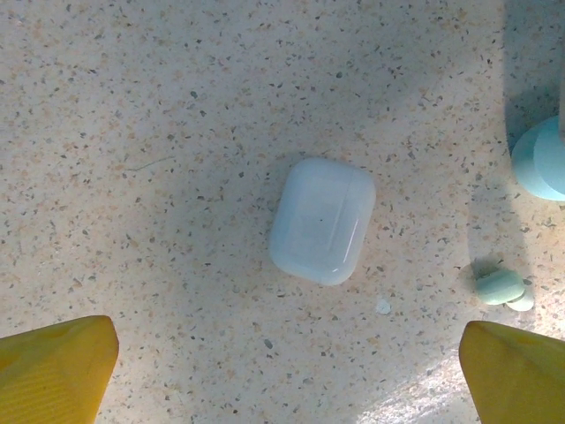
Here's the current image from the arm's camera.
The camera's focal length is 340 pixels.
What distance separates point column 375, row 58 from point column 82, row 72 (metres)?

0.165 meters.

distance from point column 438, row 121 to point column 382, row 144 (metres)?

0.031 meters.

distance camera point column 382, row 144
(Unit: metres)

0.180 meters.

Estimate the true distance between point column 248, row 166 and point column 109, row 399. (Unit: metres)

0.152 meters.

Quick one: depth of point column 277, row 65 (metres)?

0.186 meters.

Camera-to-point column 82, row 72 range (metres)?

0.195 meters.

